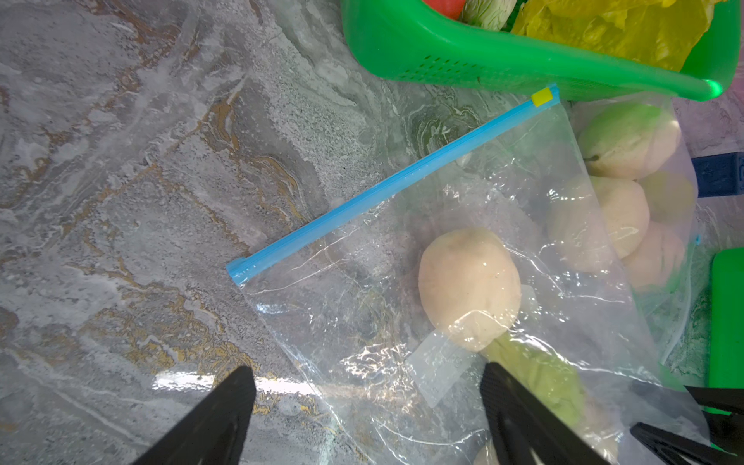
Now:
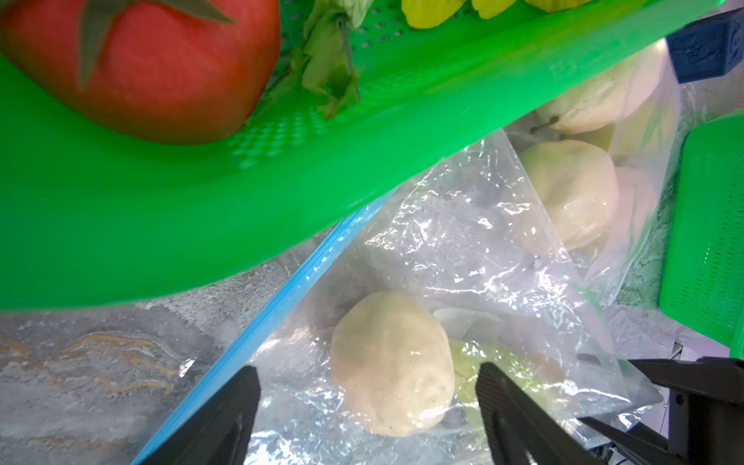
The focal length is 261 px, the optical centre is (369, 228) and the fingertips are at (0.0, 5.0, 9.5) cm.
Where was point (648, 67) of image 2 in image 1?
[666, 134]
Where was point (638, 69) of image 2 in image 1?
[658, 132]
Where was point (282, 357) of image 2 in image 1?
[361, 248]
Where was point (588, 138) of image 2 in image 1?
[622, 180]
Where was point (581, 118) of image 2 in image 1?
[617, 159]
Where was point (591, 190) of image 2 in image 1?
[626, 202]
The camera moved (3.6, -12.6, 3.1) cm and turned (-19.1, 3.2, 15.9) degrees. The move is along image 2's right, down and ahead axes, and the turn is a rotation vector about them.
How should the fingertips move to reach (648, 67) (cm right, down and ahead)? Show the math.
In image 1: (666, 134)
Lens distortion: small
Corrected for the turn = (666, 134) rotated by (19.1, -3.2, -15.9) degrees = (650, -72)
Disparity in y = -72 - 67 = -139 px
Pixels from centre = -72 - 228 = -300 px
Depth = (focal length * move down - pixels from centre * move ahead) / disparity = (261 * (-12.6) - (-300) * 3.1) / (-139) = (-3288.6 - (-930)) / (-139) = -2358.6 / (-139) = 17.0 cm
Right of the camera ≈ 18.3 cm
Down from the camera ≈ -9.9 cm
From the fingertips = (right, down, depth) - fingertips = (18.3, -9.9, 17.0) - (0.0, 5.0, 9.5) = (18.3, -14.9, 7.5) cm
Would closing now pinch that exact spot? no
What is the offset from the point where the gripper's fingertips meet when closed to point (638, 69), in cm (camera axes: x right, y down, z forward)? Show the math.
In image 1: (658, 132)
Lens distortion: small
Corrected for the turn = (658, 132) rotated by (19.1, -3.2, -15.9) degrees = (642, -72)
Disparity in y = -72 - 69 = -141 px
Pixels from centre = -72 - 228 = -300 px
Depth = (focal length * move down - pixels from centre * move ahead) / disparity = (261 * (-12.6) - (-300) * 3.1) / (-141) = (-3288.6 - (-930)) / (-141) = -2358.6 / (-141) = 16.7 cm
Right of the camera ≈ 17.3 cm
Down from the camera ≈ -9.5 cm
From the fingertips = (right, down, depth) - fingertips = (17.3, -9.5, 16.7) - (0.0, 5.0, 9.5) = (17.3, -14.5, 7.2) cm
Would closing now pinch that exact spot? no
